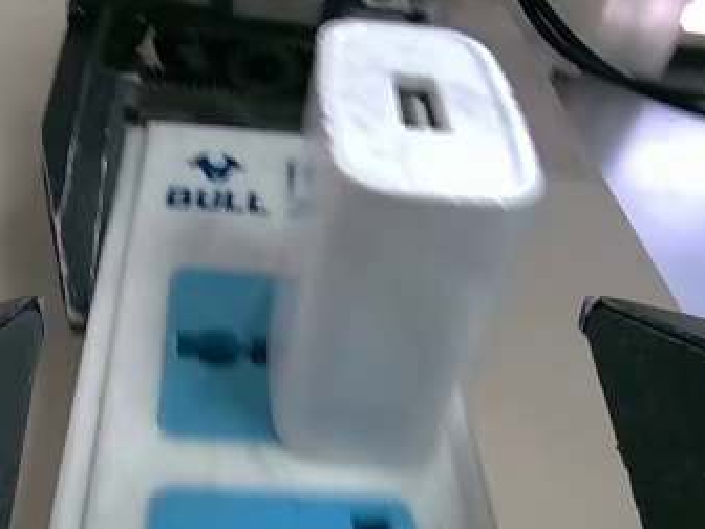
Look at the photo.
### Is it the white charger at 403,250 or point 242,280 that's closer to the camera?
the white charger at 403,250

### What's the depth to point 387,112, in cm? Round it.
10 centimeters

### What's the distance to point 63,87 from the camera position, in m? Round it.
0.16 meters

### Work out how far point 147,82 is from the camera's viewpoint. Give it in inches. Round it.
7 inches

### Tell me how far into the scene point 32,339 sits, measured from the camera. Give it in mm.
100 millimeters

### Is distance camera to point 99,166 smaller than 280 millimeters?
yes

